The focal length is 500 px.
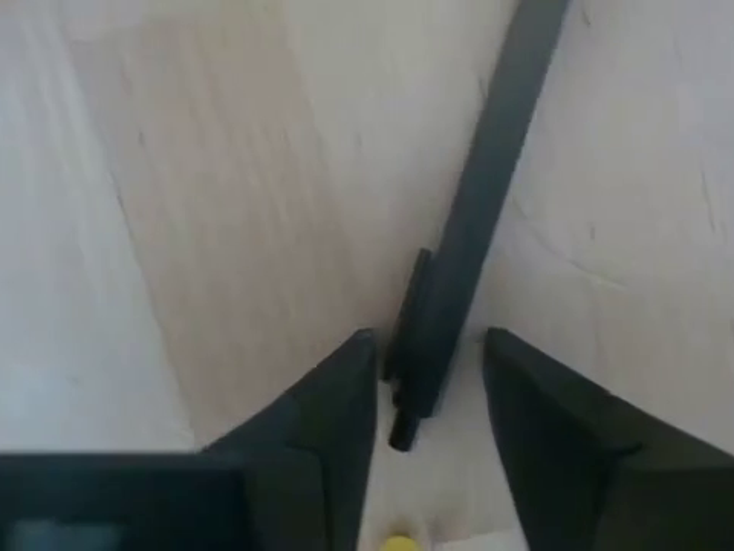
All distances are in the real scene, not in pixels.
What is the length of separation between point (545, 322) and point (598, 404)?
0.027 metres

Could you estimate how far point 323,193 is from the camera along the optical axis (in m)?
0.096

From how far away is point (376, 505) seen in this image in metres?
0.103

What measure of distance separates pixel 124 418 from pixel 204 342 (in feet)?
0.082

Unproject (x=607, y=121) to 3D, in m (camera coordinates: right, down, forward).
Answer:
(0.044, -0.028, 0.088)

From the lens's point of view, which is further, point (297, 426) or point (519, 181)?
point (519, 181)

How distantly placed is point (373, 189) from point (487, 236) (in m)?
0.023

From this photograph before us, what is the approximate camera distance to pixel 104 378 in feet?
0.347

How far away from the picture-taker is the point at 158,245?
0.100 m

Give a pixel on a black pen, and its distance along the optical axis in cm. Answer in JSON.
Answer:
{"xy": [474, 201], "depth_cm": 9.2}

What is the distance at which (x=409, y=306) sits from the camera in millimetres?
96

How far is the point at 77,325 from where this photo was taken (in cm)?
10.5

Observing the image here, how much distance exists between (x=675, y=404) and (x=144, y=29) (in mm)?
126

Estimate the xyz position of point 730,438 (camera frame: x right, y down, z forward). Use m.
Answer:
(0.072, 0.032, 0.094)

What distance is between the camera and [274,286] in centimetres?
9.9

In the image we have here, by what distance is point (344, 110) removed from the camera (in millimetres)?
93

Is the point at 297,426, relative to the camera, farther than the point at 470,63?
No
